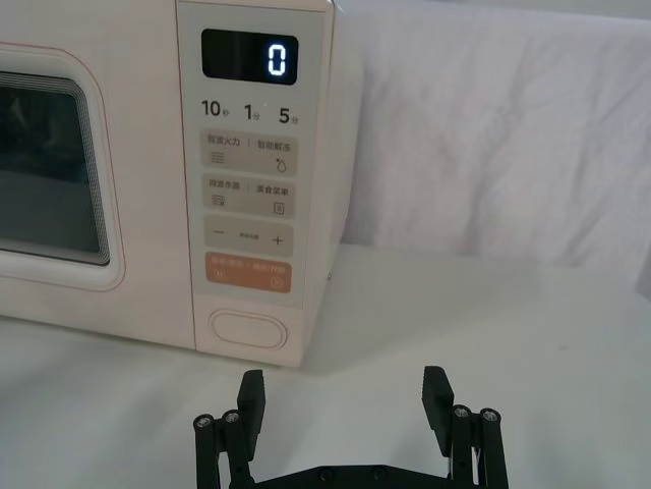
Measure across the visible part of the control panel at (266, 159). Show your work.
True size ≈ 7.7 cm
Endpoints: (186, 162), (314, 158)
Size in the image = √((314 − 186)² + (162 − 158)²) = 128 px
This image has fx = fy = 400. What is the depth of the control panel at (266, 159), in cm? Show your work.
Depth = focal length × true size ÷ size in the image = 400 × 7.7 ÷ 128 = 24.1 cm
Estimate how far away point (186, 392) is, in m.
0.278
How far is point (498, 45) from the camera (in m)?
0.485
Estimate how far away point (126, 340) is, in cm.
31.8
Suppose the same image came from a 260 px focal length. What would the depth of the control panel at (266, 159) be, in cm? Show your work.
Depth = focal length × true size ÷ size in the image = 260 × 7.7 ÷ 128 = 15.6 cm
